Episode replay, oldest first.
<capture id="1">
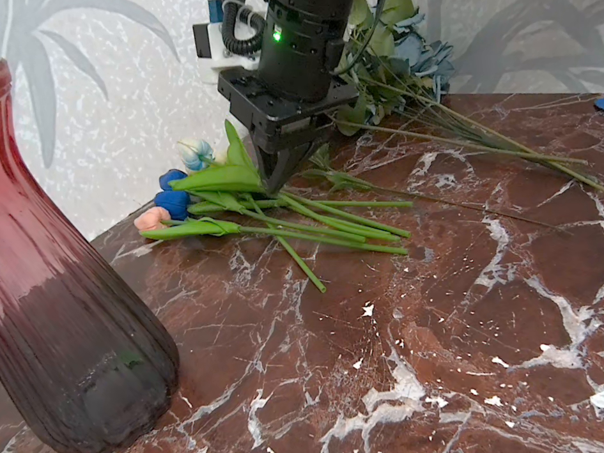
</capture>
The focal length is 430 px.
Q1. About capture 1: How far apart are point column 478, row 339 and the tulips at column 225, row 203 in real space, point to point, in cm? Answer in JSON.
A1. {"estimate_cm": 31}

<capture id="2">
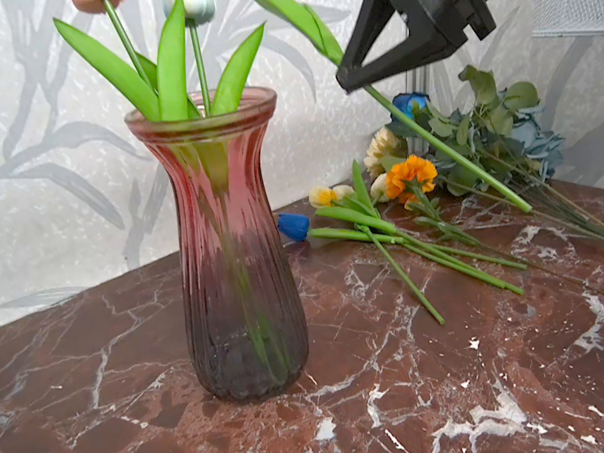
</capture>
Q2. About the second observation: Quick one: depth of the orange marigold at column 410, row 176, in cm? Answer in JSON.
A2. {"estimate_cm": 63}

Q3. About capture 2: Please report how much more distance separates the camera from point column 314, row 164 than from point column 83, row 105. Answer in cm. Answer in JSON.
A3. {"estimate_cm": 25}

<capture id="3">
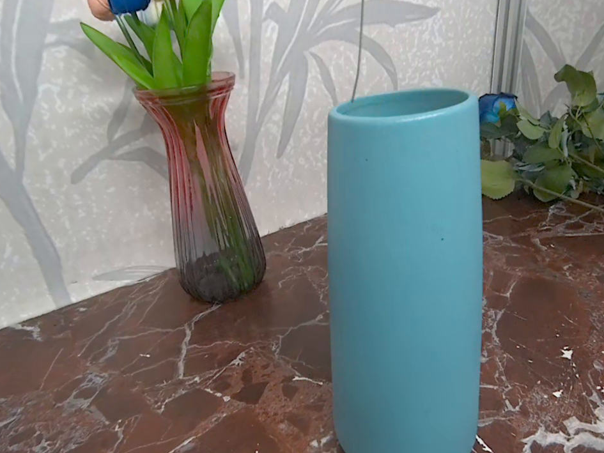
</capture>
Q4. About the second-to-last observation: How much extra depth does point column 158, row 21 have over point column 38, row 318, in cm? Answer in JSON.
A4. {"estimate_cm": 8}

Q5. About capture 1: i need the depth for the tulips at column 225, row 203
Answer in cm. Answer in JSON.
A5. {"estimate_cm": 50}

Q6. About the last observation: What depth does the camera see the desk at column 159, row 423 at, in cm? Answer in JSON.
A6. {"estimate_cm": 34}

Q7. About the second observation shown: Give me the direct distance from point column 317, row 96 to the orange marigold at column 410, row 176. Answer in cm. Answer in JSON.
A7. {"estimate_cm": 23}

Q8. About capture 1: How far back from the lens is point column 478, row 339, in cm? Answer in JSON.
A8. {"estimate_cm": 28}

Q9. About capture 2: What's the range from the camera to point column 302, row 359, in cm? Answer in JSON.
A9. {"estimate_cm": 36}

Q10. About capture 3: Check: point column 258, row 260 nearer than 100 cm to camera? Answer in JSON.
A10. {"estimate": true}

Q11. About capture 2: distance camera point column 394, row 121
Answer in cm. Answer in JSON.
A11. {"estimate_cm": 76}

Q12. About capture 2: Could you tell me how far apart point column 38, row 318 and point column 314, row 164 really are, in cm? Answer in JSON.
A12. {"estimate_cm": 49}

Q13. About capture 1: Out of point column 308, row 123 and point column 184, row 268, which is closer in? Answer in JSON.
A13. {"estimate": "point column 308, row 123"}

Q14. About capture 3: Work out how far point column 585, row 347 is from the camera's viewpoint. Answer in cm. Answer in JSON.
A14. {"estimate_cm": 36}

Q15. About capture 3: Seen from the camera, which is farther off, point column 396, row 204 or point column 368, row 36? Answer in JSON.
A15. {"estimate": "point column 368, row 36"}

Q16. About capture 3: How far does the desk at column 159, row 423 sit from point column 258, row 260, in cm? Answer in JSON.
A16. {"estimate_cm": 21}

